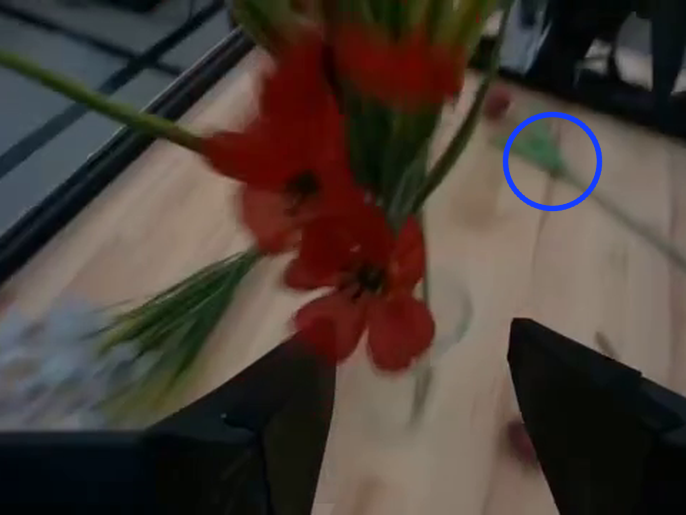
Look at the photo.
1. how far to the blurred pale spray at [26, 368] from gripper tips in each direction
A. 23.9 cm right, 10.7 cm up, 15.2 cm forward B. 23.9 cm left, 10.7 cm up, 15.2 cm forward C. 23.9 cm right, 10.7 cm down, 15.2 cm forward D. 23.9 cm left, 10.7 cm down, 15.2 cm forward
D. 23.9 cm left, 10.7 cm down, 15.2 cm forward
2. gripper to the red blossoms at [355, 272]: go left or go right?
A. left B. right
A. left
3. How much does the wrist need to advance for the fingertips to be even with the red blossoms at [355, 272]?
1.2 cm
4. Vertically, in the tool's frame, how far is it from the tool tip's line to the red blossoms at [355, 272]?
1.3 cm up
